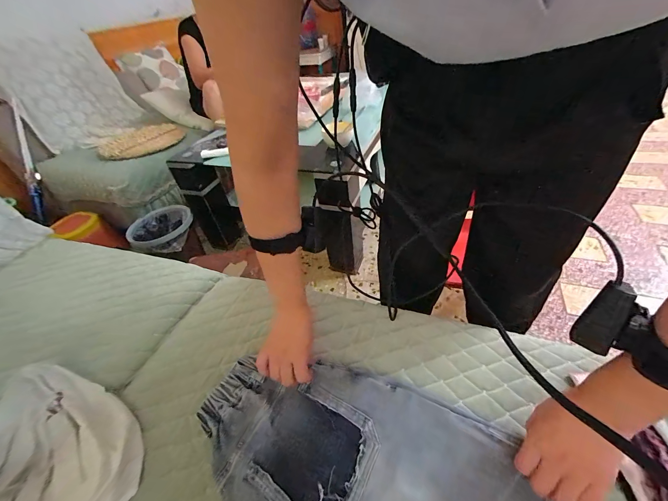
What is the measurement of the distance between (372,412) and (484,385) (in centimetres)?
18.4

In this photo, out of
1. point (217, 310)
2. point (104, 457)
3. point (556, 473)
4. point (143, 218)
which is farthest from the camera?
point (143, 218)

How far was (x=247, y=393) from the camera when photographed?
1.435 ft

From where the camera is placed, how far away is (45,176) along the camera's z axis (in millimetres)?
1174

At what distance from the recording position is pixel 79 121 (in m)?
1.294

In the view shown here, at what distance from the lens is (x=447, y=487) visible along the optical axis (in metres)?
0.356

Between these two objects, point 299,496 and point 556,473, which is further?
point 299,496

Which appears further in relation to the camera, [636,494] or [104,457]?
[104,457]

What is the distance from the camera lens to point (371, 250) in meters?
1.313

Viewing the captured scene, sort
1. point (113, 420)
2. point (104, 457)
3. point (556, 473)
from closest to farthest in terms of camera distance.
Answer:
1. point (556, 473)
2. point (104, 457)
3. point (113, 420)

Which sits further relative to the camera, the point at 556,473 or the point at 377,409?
the point at 377,409

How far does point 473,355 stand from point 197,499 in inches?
17.91

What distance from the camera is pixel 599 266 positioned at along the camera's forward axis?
44.47 inches

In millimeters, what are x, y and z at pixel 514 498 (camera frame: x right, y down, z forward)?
(216, 296, 343)

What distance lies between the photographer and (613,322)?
265 millimetres

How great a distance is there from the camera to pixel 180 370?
0.522 m

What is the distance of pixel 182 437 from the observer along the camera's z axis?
441mm

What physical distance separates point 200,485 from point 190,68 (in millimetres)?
1657

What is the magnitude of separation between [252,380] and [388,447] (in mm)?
221

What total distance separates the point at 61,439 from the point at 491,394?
0.668m

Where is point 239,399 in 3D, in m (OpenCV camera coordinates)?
(-0.142, 0.224, 0.431)

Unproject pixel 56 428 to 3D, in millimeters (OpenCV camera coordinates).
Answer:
(-446, 285, 462)

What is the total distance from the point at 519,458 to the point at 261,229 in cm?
41.5
